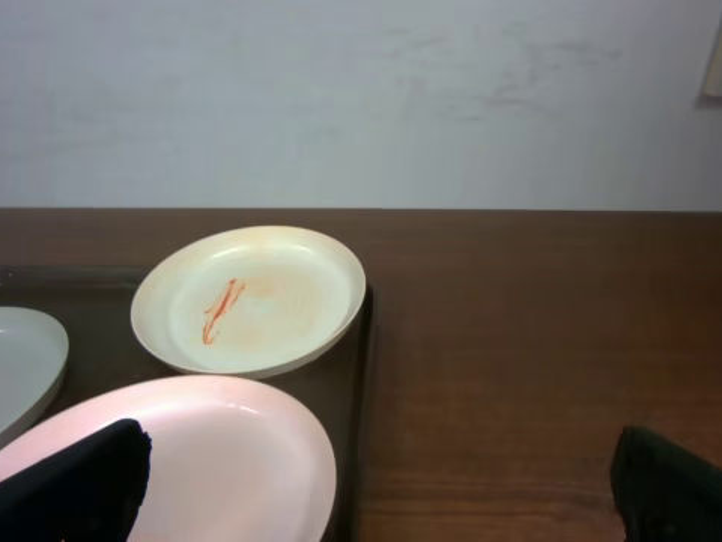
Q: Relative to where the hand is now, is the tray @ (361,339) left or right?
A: Confirmed: left.
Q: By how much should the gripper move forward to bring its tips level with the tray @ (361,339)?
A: About 0.259 metres along the axis.
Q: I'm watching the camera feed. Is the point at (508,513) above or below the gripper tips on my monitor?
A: In the photo, the point at (508,513) is below the gripper tips.
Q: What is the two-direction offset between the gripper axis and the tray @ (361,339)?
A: You'd move 0.015 metres left and 0.141 metres down.
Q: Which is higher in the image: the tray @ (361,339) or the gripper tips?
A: In the image, the tray @ (361,339) appears higher than the gripper tips.
